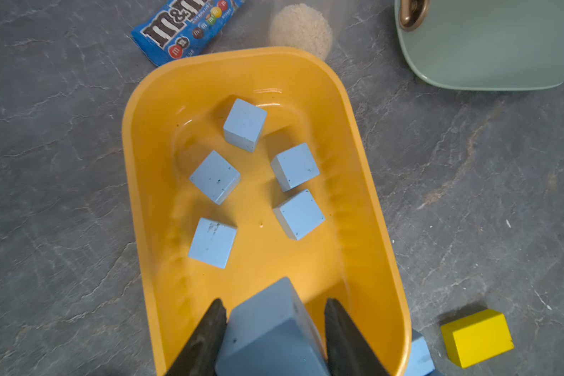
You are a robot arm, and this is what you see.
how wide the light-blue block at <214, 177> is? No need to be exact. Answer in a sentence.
For the light-blue block at <214, 177>, the width is 3 cm.
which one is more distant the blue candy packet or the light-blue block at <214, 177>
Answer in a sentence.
Between the blue candy packet and the light-blue block at <214, 177>, the one lying at greater depth is the blue candy packet.
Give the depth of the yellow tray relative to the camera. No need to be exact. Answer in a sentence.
The distance from the camera to the yellow tray is 23 cm.
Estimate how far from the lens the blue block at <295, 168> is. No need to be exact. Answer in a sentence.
The depth of the blue block at <295, 168> is 20 cm.
